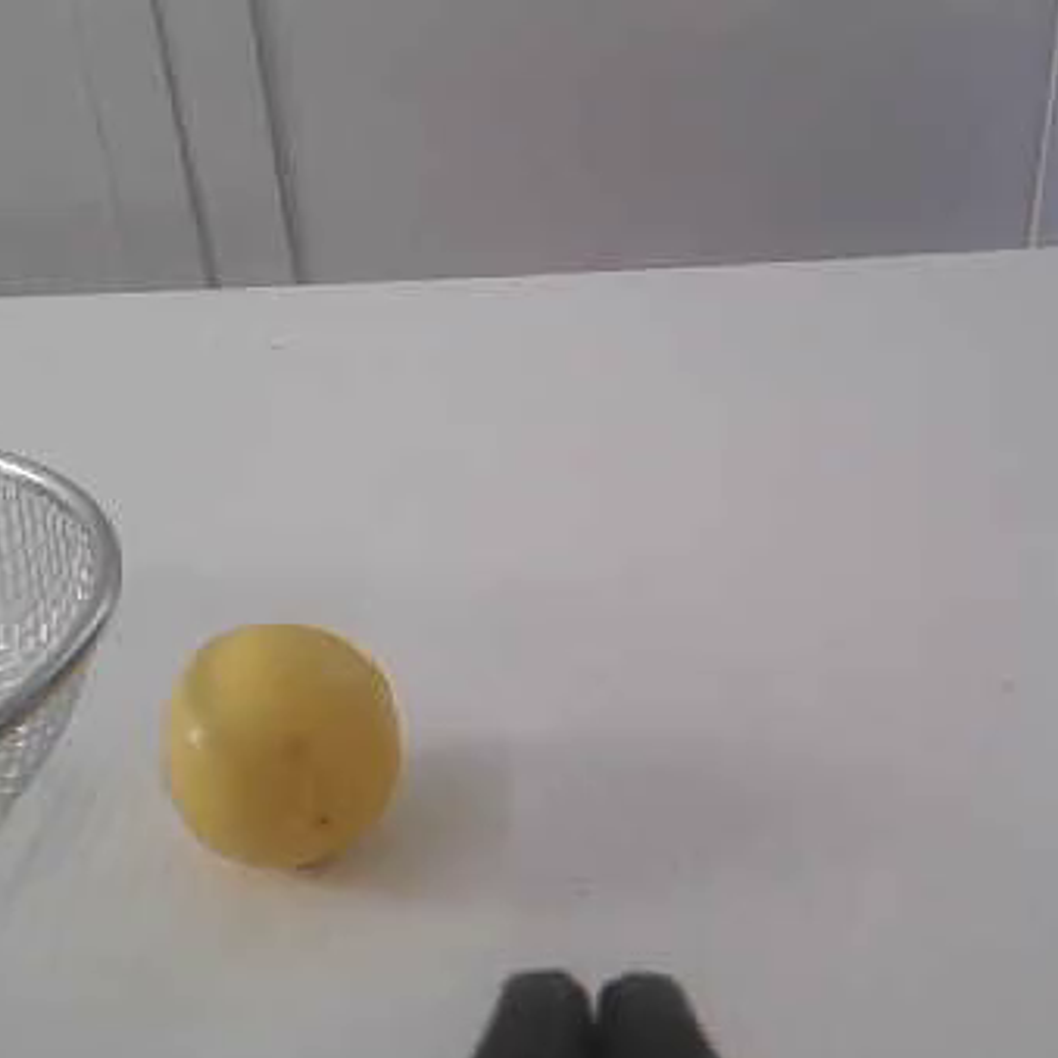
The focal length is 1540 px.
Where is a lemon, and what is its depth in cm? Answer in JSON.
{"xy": [285, 744], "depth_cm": 34.4}
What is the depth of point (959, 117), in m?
1.072
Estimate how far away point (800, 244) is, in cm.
113.0
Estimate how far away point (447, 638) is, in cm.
46.2
